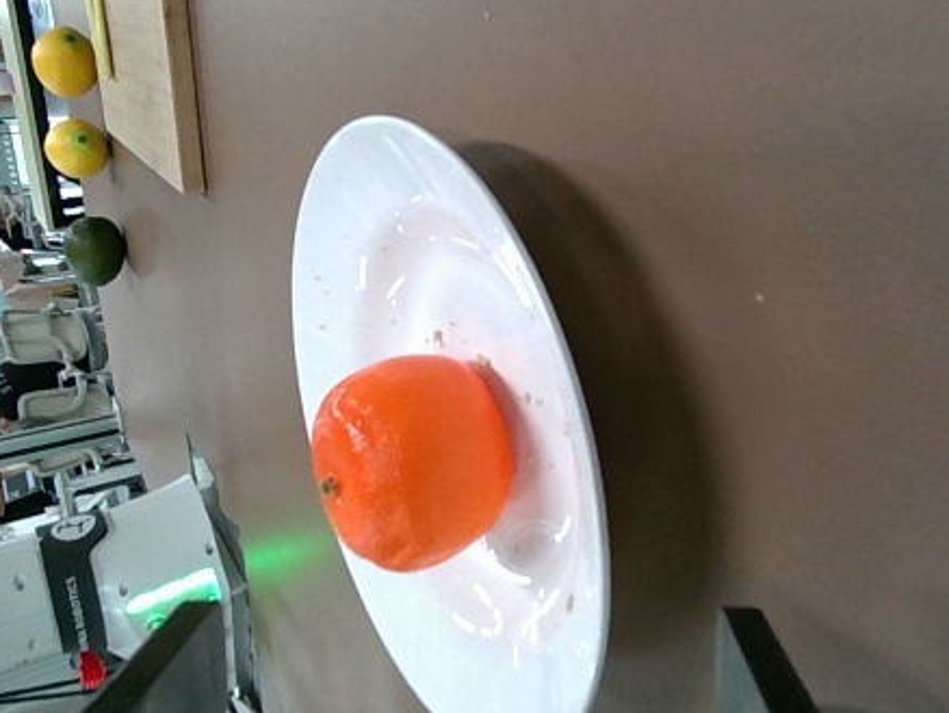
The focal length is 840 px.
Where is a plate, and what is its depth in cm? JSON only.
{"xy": [410, 263], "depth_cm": 30.8}
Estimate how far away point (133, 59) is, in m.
0.677
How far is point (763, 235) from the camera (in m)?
0.189
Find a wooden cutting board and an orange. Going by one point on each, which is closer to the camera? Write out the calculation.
Wooden cutting board: at (150, 98), depth ~ 64.8 cm
Orange: at (410, 434), depth ~ 26.2 cm
Depths: 26.2 < 64.8
Closer: orange
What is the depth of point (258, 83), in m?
0.464
